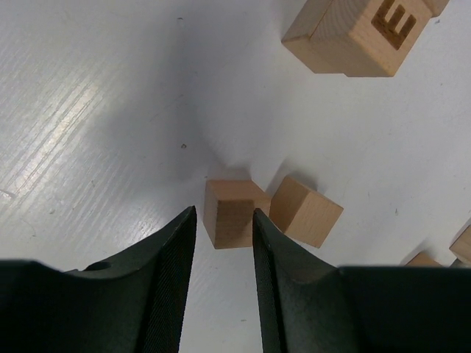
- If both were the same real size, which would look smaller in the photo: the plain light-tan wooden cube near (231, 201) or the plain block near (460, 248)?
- the plain block
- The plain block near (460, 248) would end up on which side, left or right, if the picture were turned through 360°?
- right
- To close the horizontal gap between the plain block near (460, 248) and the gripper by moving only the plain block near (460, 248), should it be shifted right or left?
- left
